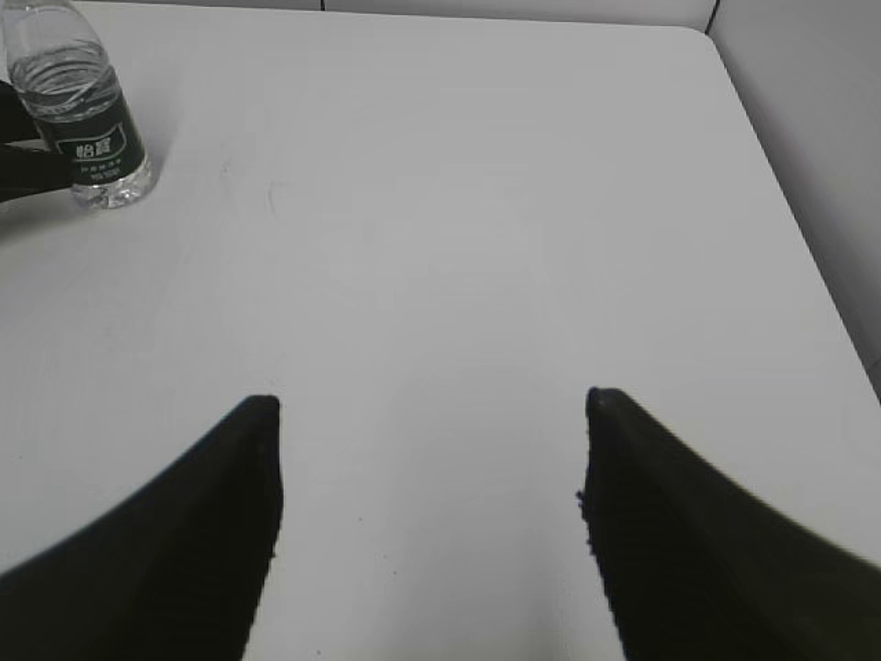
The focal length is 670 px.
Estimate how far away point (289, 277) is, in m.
0.46
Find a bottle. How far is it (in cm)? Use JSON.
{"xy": [87, 113], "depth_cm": 42.5}
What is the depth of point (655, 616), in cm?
9.0
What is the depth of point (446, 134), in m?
0.57
